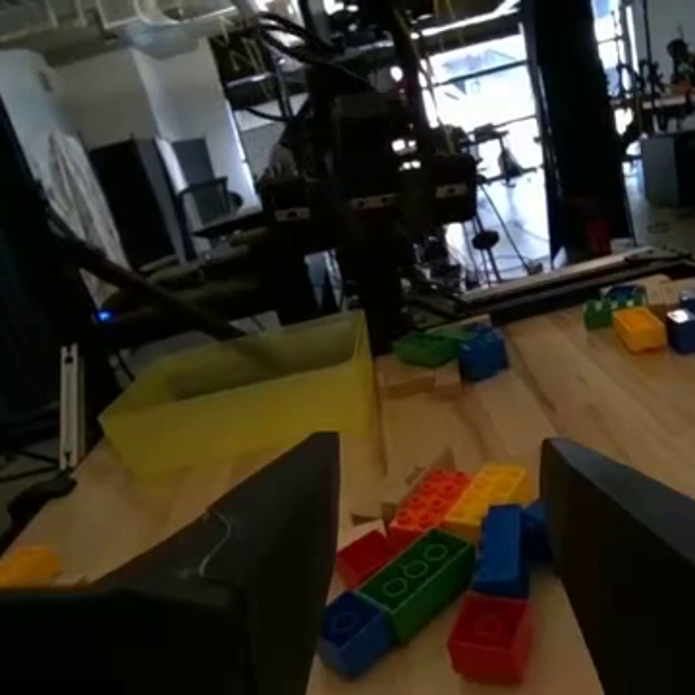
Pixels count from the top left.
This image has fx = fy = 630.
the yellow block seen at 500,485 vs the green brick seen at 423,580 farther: The yellow block.
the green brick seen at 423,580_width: 3.6 centimetres.
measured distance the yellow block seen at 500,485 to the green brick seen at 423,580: 9.6 centimetres.
